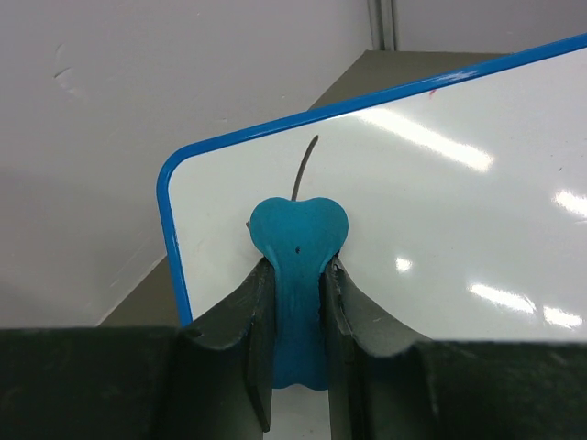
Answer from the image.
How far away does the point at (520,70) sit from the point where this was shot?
Approximately 14 cm
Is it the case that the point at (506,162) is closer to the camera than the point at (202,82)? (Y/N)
Y
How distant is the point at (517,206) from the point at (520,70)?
Approximately 6 cm
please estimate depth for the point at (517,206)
Approximately 14 cm
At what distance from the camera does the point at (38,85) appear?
Approximately 23 cm
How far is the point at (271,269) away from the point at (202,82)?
Approximately 26 cm
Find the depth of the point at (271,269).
Approximately 12 cm
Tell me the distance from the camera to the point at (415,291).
Approximately 14 cm
